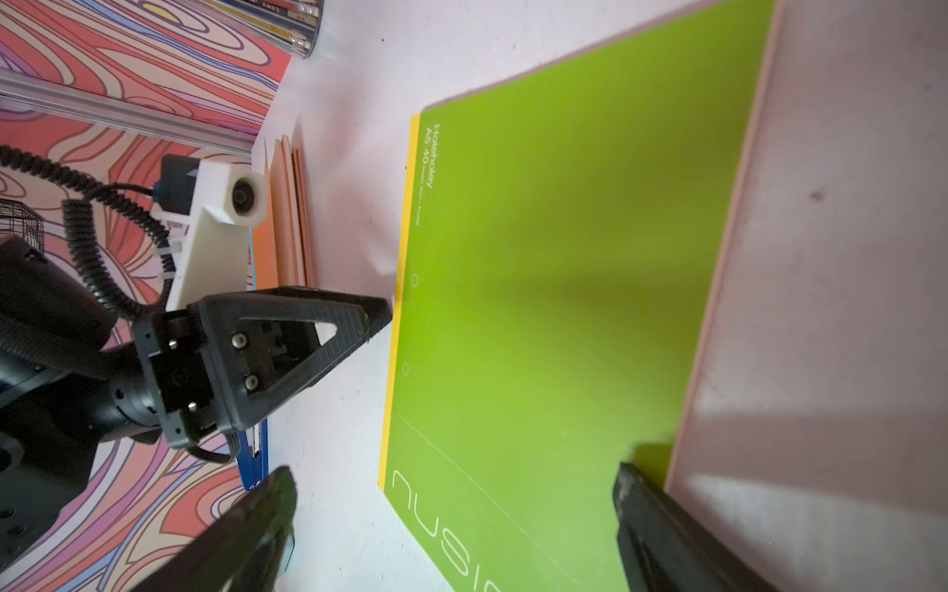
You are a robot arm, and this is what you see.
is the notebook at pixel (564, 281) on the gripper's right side yes
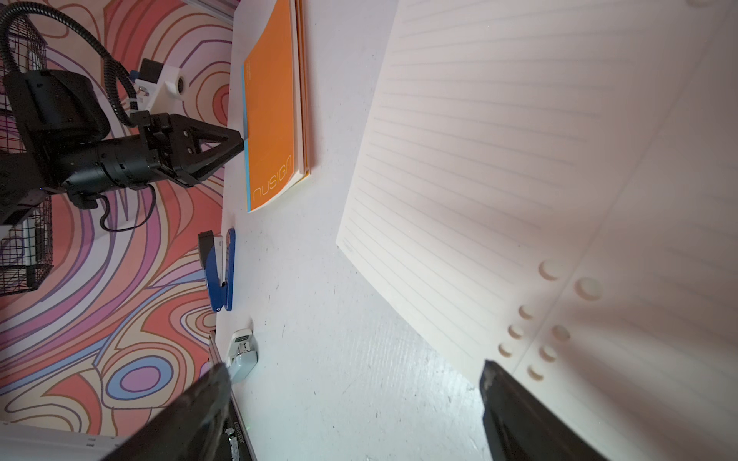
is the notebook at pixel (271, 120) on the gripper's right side no
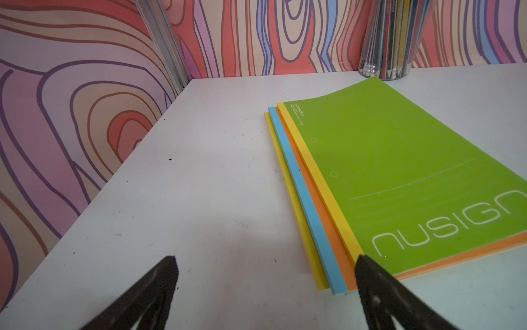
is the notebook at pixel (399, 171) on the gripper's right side yes
